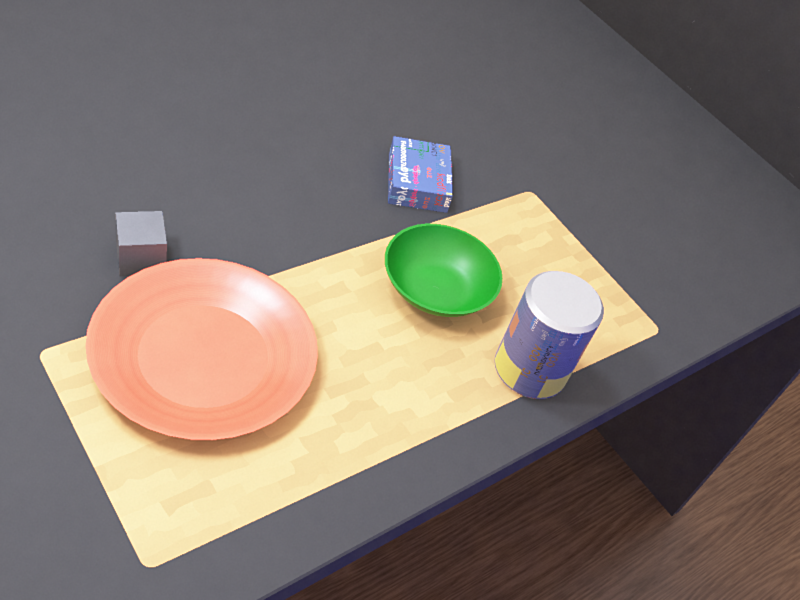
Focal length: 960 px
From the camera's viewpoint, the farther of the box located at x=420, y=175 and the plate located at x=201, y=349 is the box.
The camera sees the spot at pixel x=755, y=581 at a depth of 1595 mm.
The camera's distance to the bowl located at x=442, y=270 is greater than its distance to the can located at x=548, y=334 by 154 mm.
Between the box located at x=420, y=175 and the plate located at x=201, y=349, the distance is 330 mm.
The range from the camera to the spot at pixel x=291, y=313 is 906 mm.
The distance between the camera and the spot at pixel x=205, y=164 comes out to 1040 mm.
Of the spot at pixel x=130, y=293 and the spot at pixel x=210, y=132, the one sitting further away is the spot at pixel x=210, y=132.
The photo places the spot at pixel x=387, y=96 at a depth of 1186 mm.
